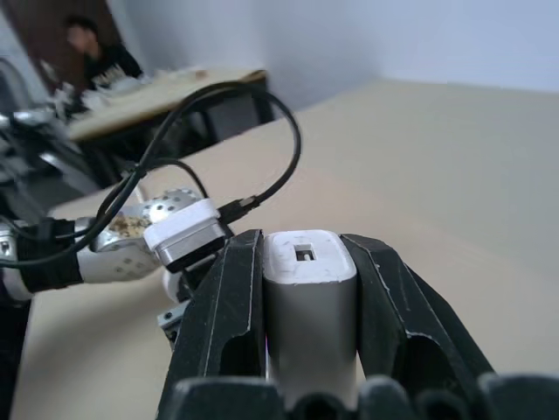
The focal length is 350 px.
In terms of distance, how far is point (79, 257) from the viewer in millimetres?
288

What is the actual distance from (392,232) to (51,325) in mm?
382

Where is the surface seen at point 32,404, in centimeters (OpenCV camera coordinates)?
(-20.4, 16.4, 28.6)

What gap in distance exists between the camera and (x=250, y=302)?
0.210 ft

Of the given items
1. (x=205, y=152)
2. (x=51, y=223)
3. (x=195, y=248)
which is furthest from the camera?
(x=205, y=152)

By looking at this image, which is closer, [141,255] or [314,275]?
[314,275]

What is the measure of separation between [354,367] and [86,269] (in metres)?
0.28

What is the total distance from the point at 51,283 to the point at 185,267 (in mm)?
148

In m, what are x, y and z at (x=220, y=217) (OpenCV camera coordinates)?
(-0.037, 0.005, 0.234)

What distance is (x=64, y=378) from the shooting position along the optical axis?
0.30 metres

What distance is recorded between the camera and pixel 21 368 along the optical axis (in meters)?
0.33

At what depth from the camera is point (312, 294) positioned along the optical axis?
0.07m

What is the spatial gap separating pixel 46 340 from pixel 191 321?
0.38 m

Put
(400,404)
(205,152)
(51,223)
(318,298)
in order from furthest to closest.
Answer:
1. (205,152)
2. (51,223)
3. (318,298)
4. (400,404)

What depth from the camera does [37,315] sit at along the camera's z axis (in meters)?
0.39

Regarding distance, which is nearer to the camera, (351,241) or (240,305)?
(240,305)

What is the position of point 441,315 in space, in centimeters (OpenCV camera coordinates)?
(3.1, 2.0, 6.3)

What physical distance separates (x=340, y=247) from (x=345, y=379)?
0.03 metres

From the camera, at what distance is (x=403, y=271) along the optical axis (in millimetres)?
72

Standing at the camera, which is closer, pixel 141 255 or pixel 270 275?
pixel 270 275

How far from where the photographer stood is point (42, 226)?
0.29 m

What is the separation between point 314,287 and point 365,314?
1.3 centimetres

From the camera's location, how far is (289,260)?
8.3cm
